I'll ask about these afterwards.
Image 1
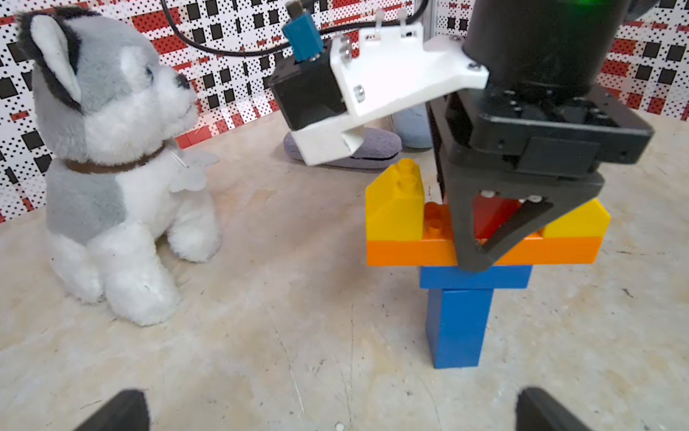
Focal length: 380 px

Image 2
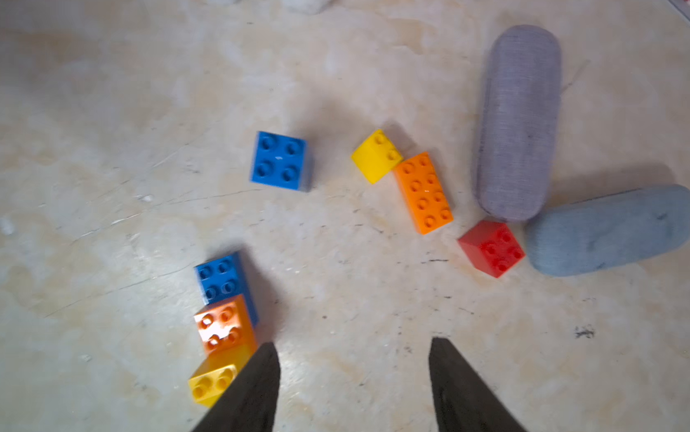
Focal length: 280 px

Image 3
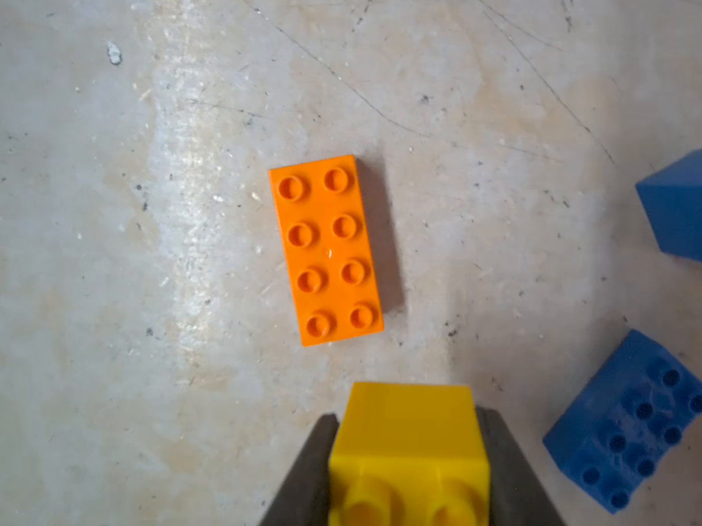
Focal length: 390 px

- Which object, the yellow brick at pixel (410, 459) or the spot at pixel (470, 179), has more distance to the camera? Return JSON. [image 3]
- {"answer": "spot at pixel (470, 179)"}
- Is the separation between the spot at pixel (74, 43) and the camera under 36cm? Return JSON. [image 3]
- {"answer": true}
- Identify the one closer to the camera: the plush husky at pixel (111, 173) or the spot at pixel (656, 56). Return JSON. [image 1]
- {"answer": "plush husky at pixel (111, 173)"}
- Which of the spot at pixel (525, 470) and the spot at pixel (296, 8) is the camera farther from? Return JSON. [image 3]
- {"answer": "spot at pixel (296, 8)"}
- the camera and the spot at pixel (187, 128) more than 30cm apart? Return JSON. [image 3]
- {"answer": false}
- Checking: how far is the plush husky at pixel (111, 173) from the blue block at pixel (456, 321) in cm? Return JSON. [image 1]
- {"answer_cm": 27.8}
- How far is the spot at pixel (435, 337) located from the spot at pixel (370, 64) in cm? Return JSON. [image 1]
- {"answer_cm": 18.6}
